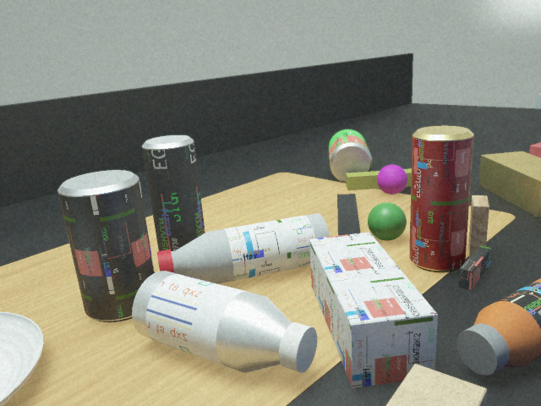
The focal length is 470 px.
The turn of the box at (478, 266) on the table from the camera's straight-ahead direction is 41°.
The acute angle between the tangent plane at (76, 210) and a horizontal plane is 90°.
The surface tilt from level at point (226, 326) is 52°.
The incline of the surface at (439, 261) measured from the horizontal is 90°.
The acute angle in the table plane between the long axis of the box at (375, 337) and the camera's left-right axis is 84°.
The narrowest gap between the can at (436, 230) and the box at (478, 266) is 0.8 cm.
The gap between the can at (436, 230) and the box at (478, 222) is 0.7 cm.
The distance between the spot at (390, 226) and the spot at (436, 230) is 7.7 cm.
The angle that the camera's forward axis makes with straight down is 71°.
